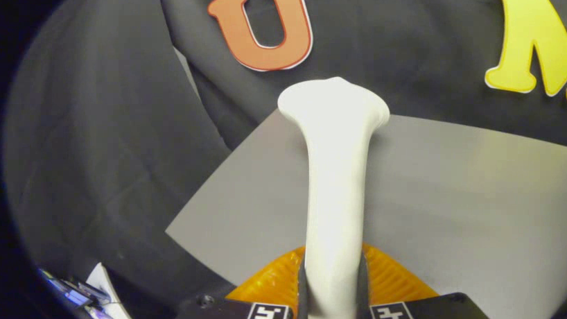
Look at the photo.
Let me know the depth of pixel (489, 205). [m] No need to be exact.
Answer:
~0.12 metres.
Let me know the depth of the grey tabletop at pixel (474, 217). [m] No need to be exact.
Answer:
~0.12 metres.
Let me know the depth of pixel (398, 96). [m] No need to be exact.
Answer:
~0.40 metres.
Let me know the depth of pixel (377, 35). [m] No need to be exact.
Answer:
~0.33 metres.
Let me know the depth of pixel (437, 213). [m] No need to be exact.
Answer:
~0.14 metres.
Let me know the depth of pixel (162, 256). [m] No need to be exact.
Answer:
~0.65 metres.
